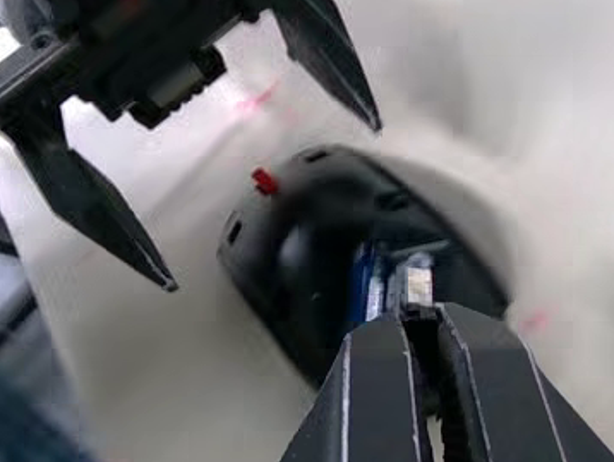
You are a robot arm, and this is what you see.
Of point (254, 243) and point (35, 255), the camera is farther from point (35, 255).
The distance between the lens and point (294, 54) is 9.4 inches.
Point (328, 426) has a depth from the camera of 2.7 inches.
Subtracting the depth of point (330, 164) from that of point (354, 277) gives -1.1 inches.
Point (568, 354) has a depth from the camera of 6.6 inches.
